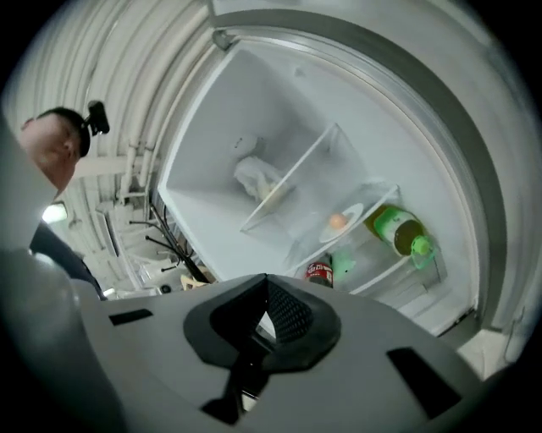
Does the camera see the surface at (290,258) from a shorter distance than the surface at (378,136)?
No
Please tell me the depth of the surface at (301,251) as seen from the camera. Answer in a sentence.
In camera coordinates, the surface at (301,251) has a depth of 0.57 meters.
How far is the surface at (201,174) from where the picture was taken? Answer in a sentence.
The surface at (201,174) is at a depth of 0.37 meters.
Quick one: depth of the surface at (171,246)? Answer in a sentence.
From where the picture was taken, the surface at (171,246) is about 0.57 meters away.
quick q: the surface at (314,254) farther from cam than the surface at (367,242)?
No
